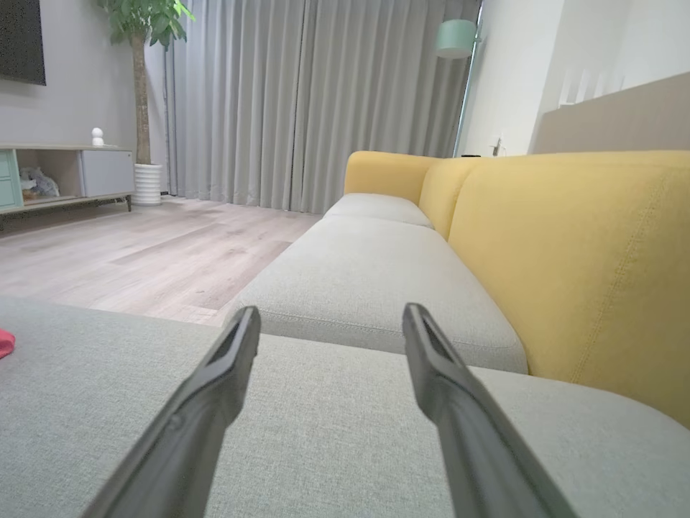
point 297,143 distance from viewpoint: 362 cm
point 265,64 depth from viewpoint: 348 cm
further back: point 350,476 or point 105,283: Point 105,283
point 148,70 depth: 334 cm
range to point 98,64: 275 cm
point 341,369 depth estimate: 40 cm
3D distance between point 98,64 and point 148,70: 64 cm
